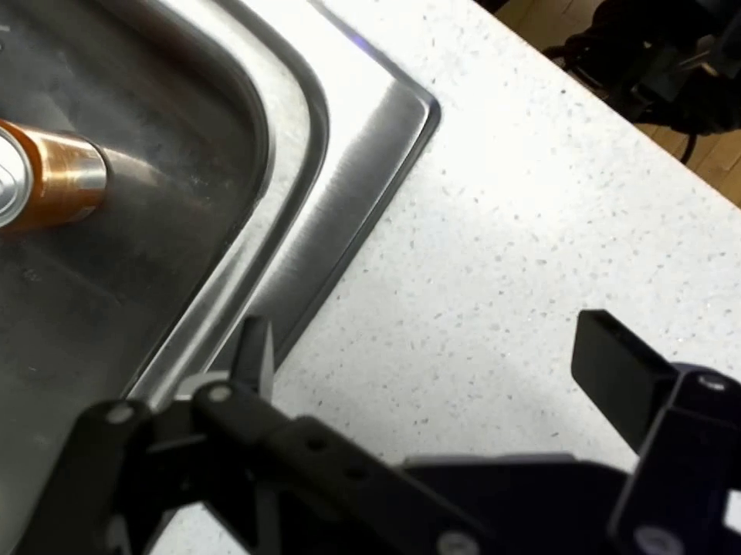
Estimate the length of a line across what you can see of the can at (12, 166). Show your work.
True span ≈ 5.1 cm
Edges: (12, 123), (12, 230)
Apparent span = 230 - 123 = 107 px
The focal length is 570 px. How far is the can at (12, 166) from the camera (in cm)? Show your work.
Depth = focal length × true span / apparent span = 570 × 5.1 / 107 = 27.2 cm
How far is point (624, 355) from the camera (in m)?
0.135
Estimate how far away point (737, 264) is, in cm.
27.3
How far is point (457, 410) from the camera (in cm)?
27.7
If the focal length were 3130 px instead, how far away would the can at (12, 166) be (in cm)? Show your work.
Depth = focal length × true span / apparent span = 3130 × 5.1 / 107 = 149.2 cm
